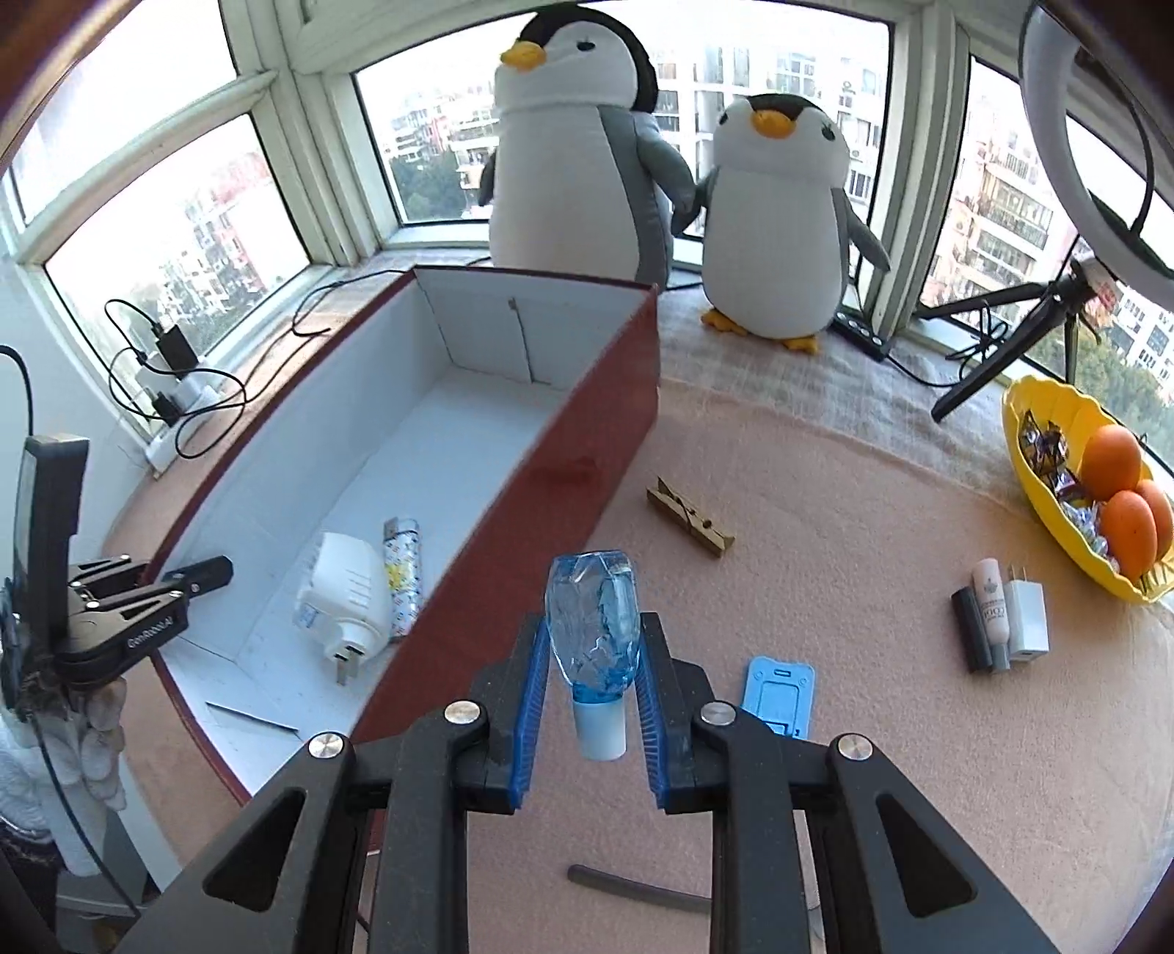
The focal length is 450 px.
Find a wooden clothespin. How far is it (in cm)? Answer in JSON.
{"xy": [666, 498], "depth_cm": 26.0}
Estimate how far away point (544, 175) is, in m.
0.29
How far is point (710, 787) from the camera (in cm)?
6.2
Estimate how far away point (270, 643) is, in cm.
24.0
